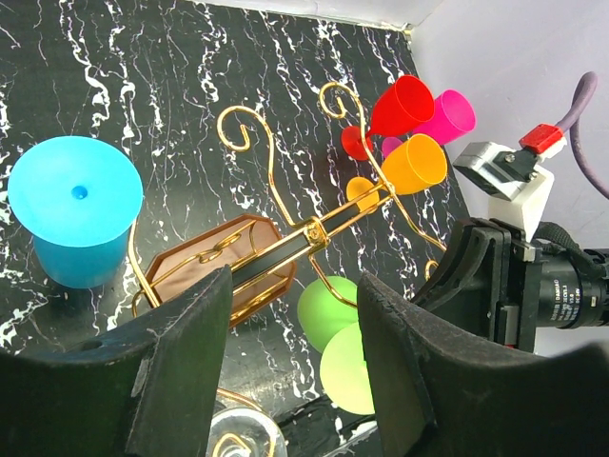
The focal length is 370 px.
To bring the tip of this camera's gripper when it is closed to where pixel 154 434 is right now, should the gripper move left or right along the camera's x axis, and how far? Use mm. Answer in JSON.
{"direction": "left", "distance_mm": 26}

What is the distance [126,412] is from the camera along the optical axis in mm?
60

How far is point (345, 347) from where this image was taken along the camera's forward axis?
0.959ft

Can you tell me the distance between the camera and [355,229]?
67.9 centimetres

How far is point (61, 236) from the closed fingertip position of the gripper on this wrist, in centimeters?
16.1

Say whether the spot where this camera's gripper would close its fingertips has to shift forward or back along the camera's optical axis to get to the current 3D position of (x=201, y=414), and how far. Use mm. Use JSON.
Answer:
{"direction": "back", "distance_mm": 44}

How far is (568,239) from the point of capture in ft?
0.889

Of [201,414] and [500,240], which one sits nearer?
[201,414]

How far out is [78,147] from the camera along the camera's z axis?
0.242m

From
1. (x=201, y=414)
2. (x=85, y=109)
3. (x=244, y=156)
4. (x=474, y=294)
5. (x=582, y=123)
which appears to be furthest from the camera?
(x=582, y=123)

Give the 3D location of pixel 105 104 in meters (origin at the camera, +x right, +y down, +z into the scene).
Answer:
(-0.278, -0.183, 0.533)

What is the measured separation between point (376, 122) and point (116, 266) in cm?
48.4

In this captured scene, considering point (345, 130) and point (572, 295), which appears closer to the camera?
point (572, 295)

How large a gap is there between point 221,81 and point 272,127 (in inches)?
4.53

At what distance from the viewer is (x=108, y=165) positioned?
248 millimetres

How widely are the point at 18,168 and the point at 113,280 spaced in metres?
0.281

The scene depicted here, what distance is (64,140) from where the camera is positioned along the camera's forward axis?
23.8 centimetres

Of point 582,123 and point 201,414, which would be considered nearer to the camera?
point 201,414

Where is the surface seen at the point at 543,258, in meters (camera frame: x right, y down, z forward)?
(0.176, 0.020, 0.263)

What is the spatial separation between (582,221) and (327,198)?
475 millimetres

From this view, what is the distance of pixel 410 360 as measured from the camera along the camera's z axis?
0.256 ft

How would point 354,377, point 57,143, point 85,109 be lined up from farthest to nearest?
point 85,109 → point 354,377 → point 57,143

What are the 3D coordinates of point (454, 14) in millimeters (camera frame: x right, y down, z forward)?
(361, -498, 848)

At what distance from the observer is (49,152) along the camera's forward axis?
0.233 m

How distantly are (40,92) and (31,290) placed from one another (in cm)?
26.7

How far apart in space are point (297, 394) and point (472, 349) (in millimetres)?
523

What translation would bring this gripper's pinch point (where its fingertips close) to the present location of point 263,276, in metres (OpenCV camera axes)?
(-0.023, 0.014, 0.120)
